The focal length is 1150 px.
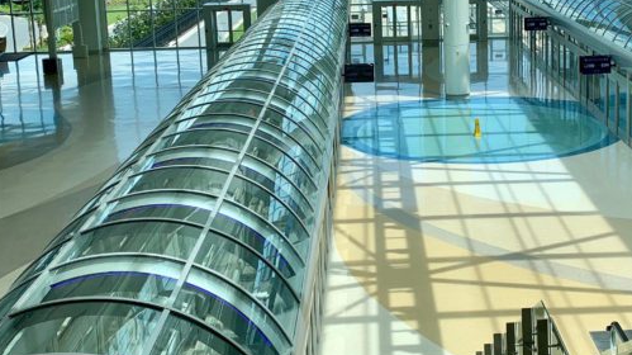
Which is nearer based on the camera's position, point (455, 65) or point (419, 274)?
point (419, 274)

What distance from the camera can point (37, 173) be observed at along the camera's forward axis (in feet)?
72.3

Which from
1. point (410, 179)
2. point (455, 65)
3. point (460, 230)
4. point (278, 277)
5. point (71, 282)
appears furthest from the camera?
point (455, 65)

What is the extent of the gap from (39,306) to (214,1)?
37681mm

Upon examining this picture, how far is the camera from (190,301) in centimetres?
598

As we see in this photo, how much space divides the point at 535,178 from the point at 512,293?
6.11 meters

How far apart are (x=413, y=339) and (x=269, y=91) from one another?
3.29m

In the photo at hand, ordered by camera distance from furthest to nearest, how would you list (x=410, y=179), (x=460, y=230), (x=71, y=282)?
1. (x=410, y=179)
2. (x=460, y=230)
3. (x=71, y=282)

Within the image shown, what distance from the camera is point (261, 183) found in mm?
8931

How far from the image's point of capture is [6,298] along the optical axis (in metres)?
6.26

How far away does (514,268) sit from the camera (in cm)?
1546

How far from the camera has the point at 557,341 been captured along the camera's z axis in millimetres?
7661

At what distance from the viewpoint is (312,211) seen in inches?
386

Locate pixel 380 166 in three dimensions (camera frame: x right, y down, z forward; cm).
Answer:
(123, -20, 2191)

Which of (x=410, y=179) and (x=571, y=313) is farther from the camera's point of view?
(x=410, y=179)

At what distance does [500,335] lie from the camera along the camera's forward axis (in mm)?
10239

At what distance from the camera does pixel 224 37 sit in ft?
137

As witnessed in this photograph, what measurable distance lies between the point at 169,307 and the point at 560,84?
25895 mm

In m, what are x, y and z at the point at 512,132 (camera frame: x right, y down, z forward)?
(4.18, -0.96, 24.37)

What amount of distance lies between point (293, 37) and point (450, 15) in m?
11.3

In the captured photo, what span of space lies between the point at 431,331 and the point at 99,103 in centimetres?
1827

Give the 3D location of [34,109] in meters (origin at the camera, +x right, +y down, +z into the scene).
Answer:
(-6.96, -1.68, 29.74)

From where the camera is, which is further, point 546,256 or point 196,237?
point 546,256
